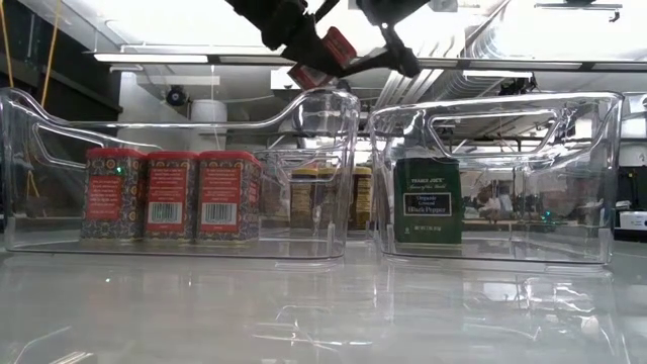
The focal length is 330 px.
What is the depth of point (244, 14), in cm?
40.3
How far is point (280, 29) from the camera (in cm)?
33.8
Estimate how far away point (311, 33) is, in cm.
38.0
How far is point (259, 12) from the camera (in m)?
0.391
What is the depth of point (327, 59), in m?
0.402
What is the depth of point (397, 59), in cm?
43.5
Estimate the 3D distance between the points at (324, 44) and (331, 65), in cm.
2.6
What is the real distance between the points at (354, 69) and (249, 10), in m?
0.146
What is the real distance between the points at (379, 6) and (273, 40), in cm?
15.6
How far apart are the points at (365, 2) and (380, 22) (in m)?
0.031
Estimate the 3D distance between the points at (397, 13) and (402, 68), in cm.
6.3
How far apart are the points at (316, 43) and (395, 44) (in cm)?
11.1
